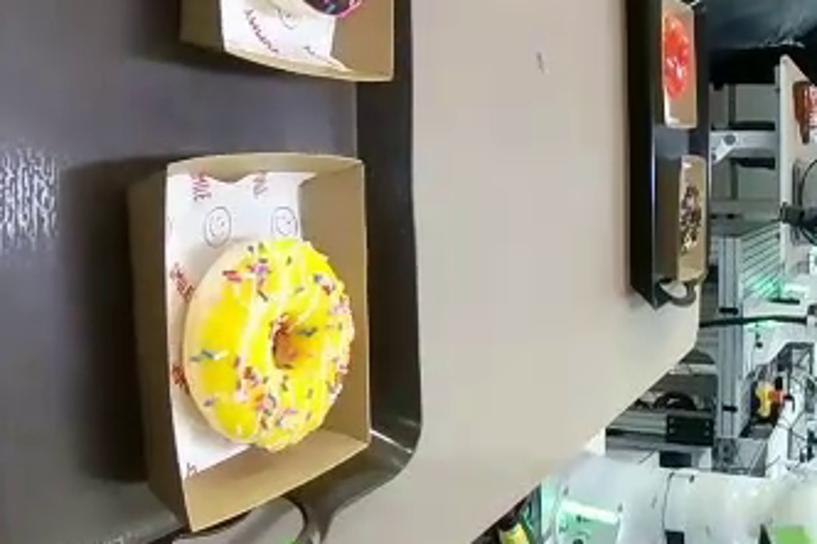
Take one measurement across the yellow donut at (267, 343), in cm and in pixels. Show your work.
Physical size ≈ 9.1 cm
Edges: (267, 240), (267, 449)
Apparent size = 449 - 240 = 209 px
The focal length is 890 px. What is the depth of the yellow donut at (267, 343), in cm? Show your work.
Distance from the camera = focal length · physical size / apparent size = 890 · 9.1 / 209 = 38.8 cm
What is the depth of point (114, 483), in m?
0.328
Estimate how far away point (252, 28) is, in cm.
38.6
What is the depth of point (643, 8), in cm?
91.1
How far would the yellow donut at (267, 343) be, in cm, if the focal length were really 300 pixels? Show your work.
Distance from the camera = focal length · physical size / apparent size = 300 · 9.1 / 209 = 13.1 cm
